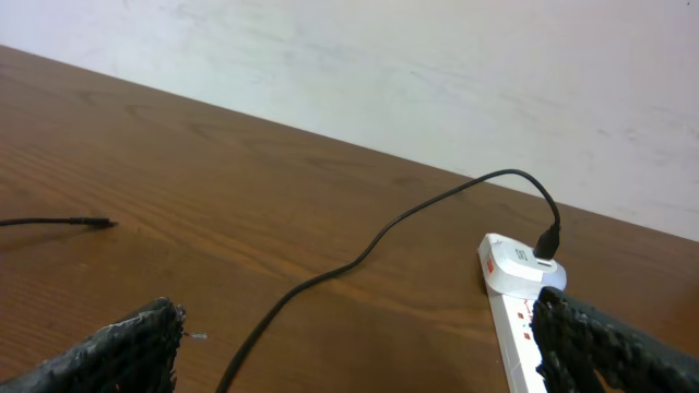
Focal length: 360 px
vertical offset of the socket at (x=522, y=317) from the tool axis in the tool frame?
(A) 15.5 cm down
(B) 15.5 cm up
A
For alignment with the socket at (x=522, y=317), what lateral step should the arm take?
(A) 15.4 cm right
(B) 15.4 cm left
A
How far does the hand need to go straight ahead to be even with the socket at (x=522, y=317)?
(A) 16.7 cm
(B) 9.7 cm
A
